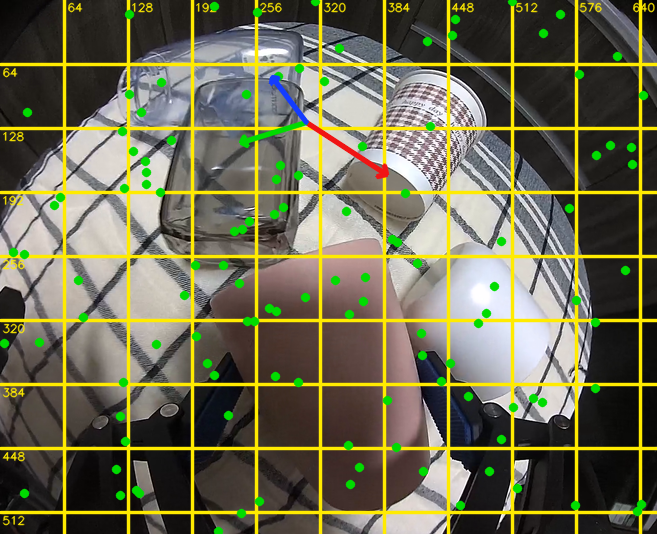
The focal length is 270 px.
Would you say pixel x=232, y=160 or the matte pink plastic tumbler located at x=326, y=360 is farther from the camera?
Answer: pixel x=232, y=160
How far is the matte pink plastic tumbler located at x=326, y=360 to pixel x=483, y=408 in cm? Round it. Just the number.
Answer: 5
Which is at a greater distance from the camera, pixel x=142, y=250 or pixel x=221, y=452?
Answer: pixel x=142, y=250
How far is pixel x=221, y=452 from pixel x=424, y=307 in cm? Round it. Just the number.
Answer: 13
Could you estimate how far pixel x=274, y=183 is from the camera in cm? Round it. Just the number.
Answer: 11
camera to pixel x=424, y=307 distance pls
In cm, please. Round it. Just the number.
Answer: 11
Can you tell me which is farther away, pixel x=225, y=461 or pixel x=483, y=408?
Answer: pixel x=225, y=461
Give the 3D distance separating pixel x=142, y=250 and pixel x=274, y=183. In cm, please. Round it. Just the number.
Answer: 10
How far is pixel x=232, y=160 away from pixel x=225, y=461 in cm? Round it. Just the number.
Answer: 16
